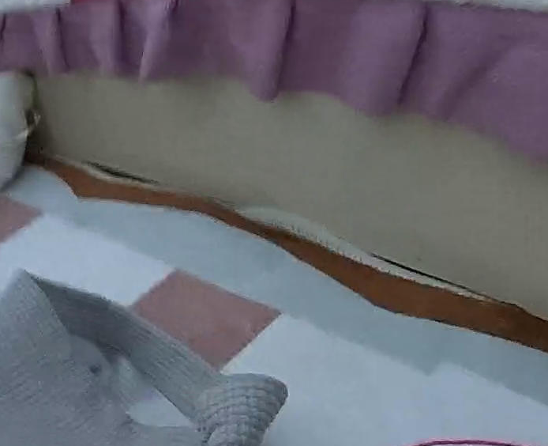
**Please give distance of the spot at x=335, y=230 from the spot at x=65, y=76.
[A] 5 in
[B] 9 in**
B

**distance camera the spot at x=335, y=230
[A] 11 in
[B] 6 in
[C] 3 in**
A

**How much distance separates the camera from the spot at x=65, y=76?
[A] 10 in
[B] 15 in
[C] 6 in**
B

